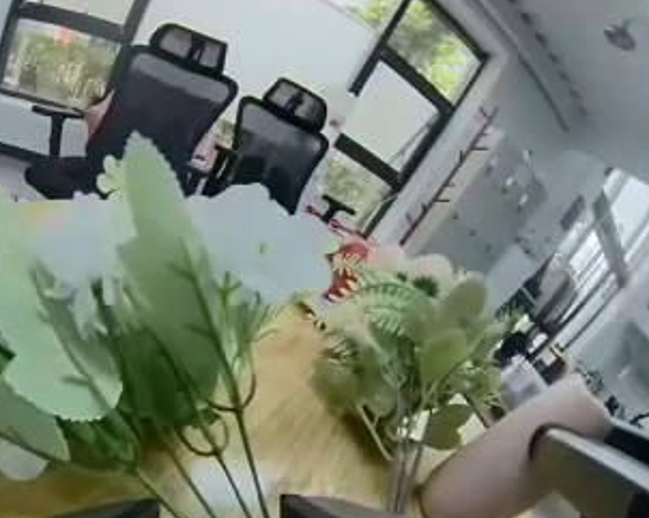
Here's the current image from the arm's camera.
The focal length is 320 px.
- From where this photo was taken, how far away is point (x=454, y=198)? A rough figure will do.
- 2.6 meters or so.
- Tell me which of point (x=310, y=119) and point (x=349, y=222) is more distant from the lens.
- My answer is point (x=349, y=222).
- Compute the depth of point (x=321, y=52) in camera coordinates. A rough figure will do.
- Around 2.5 meters.
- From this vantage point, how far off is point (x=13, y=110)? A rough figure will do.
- Its depth is about 1.6 meters.
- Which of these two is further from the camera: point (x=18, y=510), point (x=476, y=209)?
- Point (x=476, y=209), by depth.
